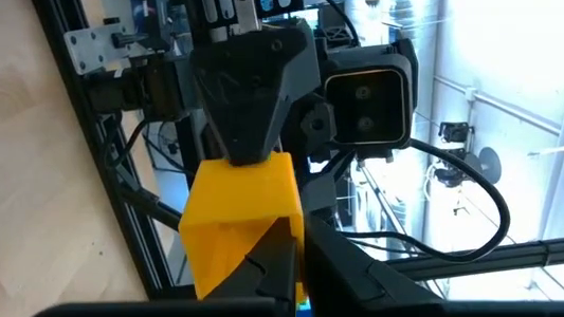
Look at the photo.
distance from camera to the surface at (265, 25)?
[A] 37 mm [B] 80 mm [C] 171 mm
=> C
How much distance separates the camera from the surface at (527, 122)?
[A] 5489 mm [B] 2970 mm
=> B
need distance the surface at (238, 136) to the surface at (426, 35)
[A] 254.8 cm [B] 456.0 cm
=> B
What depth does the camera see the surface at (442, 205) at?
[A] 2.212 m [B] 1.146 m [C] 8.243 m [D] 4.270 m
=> D
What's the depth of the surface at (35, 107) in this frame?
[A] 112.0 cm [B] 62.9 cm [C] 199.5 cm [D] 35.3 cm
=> D
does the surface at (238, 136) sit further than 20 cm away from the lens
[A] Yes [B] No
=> B
